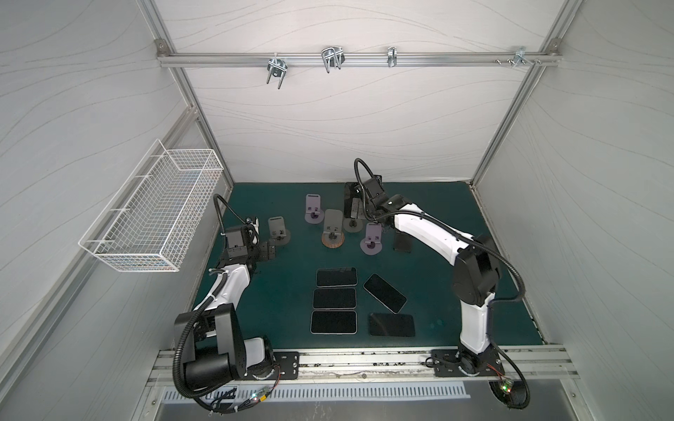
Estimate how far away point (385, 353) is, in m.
0.789
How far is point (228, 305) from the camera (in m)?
0.452
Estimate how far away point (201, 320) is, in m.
0.454
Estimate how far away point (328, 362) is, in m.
0.763
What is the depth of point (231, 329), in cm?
43.0
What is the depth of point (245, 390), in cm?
71.6
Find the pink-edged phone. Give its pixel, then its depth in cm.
(345, 298), 89.1 cm
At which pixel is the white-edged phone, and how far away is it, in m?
(338, 322), 0.833 m
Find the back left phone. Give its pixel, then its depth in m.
(350, 277), 0.919 m
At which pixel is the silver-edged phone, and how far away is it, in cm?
(375, 286), 91.0 cm
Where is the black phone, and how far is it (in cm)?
(381, 325), 104.9 cm
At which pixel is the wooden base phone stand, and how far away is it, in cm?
(332, 236), 103.2 cm
